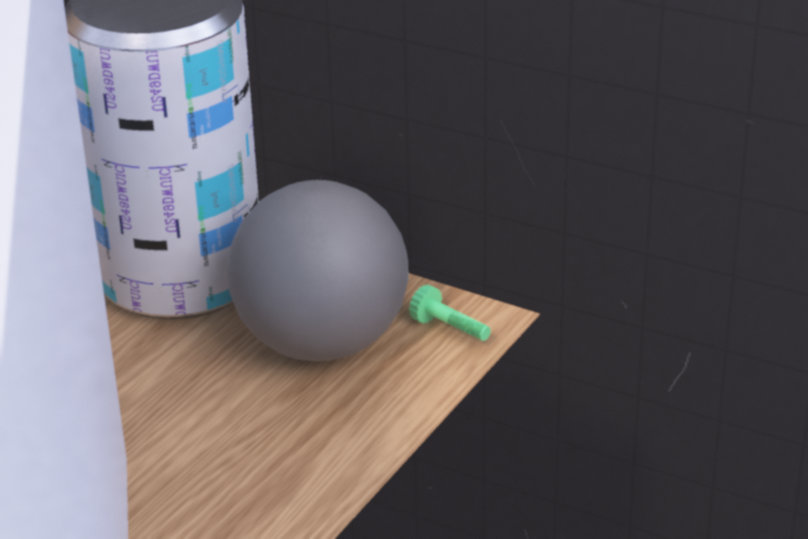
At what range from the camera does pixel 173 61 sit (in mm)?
627

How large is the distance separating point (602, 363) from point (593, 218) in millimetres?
82

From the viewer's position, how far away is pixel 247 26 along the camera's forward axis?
87.5cm

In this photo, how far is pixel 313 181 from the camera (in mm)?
650

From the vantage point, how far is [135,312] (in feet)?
2.256

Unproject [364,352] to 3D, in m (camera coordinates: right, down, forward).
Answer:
(-0.015, 0.031, 0.670)

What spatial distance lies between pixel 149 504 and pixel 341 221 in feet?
0.390

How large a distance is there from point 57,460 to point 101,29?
28.3 centimetres

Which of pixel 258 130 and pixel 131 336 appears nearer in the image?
pixel 131 336

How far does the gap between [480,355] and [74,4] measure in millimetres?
197

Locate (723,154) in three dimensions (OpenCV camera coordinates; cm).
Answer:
(14.1, -5.1, 78.3)

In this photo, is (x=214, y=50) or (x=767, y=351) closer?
(x=214, y=50)

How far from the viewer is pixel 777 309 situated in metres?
0.810

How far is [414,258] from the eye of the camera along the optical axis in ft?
2.951

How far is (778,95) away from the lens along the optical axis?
755 mm

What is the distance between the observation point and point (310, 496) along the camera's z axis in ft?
1.972

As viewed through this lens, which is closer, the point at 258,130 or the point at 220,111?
the point at 220,111
